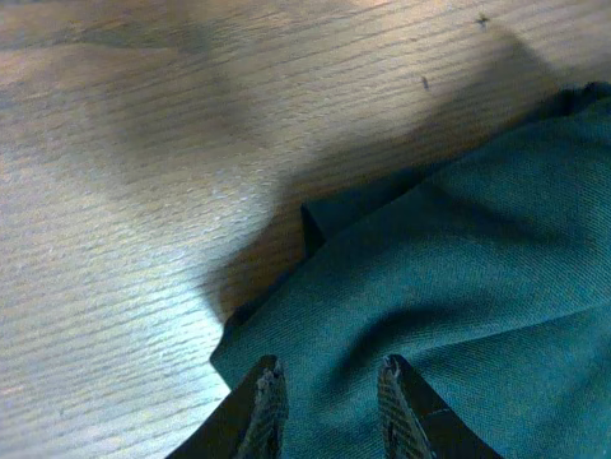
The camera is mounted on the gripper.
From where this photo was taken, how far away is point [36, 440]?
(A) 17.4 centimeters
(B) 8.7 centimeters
A
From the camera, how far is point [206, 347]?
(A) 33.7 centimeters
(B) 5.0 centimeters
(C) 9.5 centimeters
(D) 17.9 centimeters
D
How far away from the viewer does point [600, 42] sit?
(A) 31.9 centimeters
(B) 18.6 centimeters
B
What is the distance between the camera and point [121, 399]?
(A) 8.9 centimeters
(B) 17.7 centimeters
B
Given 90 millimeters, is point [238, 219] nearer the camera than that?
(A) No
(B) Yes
A
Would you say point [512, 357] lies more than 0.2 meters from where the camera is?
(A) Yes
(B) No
B
